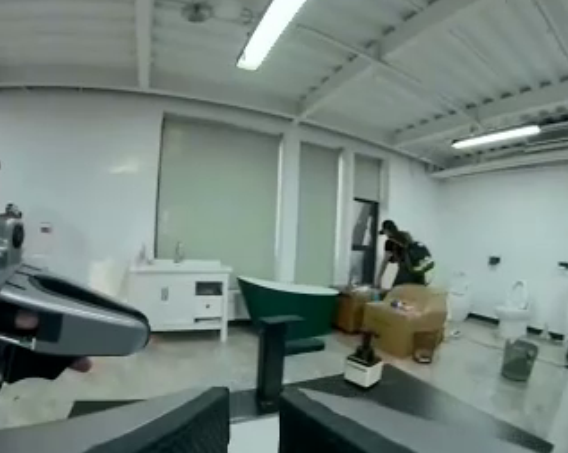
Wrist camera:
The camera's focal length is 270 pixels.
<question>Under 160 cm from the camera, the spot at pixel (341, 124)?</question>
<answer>no</answer>
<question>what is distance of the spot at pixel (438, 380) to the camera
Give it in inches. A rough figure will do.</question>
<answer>79 in</answer>
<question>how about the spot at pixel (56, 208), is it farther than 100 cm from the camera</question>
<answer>yes</answer>
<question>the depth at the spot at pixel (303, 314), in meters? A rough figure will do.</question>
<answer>2.86 m</answer>
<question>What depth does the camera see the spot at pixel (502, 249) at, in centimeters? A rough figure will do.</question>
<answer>380 cm</answer>
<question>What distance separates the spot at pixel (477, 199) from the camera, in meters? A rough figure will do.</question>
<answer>4.26 m</answer>
